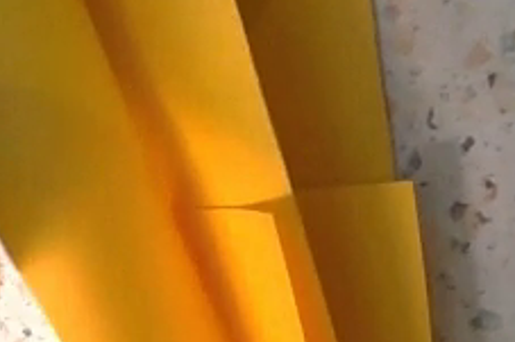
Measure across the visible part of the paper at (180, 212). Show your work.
Physical size ≈ 5.0 cm
Opposite edges: (8, 244), (392, 173)
Size in pixels = √((392 − 8)² + (244 − 173)²) = 391 px
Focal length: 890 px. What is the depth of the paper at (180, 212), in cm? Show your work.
Distance = focal length × physical size ÷ size in pixels = 890 × 5.0 ÷ 391 = 11.4 cm
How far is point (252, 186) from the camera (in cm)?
10.3
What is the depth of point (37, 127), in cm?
11.1
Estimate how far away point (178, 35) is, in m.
0.102
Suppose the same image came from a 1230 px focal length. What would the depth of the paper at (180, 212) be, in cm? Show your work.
Distance = focal length × physical size ÷ size in pixels = 1230 × 5.0 ÷ 391 = 15.7 cm
